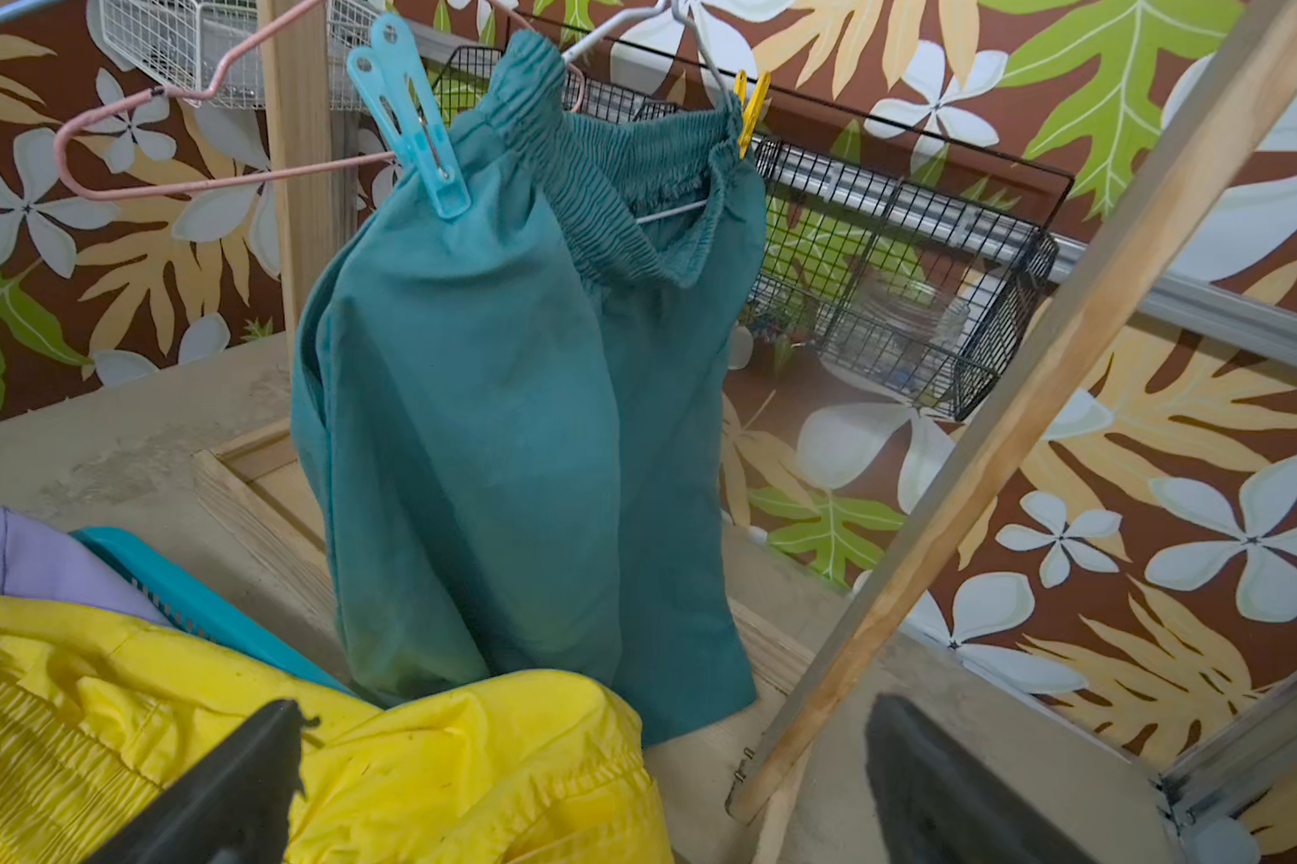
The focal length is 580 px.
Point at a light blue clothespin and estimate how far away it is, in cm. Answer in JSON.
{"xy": [389, 75], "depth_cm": 17.3}
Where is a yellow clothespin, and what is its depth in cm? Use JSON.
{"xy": [759, 96], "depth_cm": 41.2}
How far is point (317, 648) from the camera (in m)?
0.470
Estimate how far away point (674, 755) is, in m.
0.463
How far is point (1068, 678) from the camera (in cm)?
60.3
